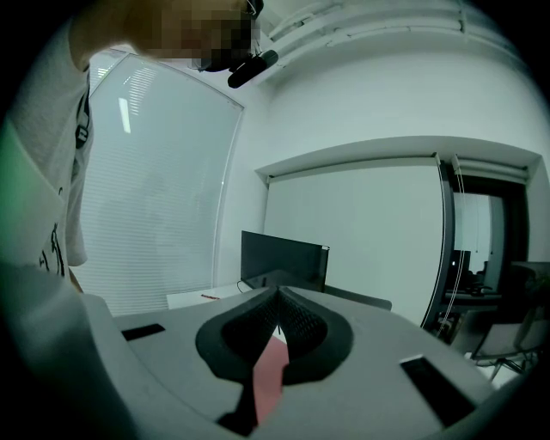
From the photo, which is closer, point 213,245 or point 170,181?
point 170,181

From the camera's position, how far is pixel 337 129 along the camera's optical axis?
695mm

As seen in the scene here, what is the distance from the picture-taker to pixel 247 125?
1.160m

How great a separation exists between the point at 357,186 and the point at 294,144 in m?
0.551

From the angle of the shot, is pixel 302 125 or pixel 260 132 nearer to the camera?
pixel 302 125

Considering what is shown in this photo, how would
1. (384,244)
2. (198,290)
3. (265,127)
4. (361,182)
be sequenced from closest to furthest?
(384,244) → (361,182) → (198,290) → (265,127)

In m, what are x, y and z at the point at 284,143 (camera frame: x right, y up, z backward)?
(0.055, 0.645, -0.976)

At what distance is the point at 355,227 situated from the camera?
714 millimetres

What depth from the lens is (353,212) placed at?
730 mm

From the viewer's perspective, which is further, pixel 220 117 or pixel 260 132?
pixel 260 132

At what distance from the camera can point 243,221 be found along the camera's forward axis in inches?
45.39

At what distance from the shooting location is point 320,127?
77.3cm

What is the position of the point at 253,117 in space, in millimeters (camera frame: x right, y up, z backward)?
(-262, 1161, -1211)

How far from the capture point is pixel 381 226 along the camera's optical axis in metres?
0.620

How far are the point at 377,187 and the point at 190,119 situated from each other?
143.6 centimetres

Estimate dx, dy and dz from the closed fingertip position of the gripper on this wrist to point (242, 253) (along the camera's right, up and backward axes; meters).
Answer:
(-0.224, -0.160, -0.728)

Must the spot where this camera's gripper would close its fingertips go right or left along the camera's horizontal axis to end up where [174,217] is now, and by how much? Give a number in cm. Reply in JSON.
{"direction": "left", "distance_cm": 69.4}

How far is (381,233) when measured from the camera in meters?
0.617

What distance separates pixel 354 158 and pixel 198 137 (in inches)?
45.80

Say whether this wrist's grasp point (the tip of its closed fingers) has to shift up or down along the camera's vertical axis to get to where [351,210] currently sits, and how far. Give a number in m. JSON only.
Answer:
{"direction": "up", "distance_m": 0.116}

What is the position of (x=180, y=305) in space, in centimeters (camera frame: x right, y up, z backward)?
(-65.3, -56.7, -65.7)

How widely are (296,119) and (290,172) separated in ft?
1.529

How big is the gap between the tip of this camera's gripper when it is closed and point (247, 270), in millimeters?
767

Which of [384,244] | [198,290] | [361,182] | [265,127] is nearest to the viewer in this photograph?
[384,244]

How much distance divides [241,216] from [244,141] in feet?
2.439

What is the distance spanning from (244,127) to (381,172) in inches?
50.04

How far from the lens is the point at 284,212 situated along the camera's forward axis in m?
1.067
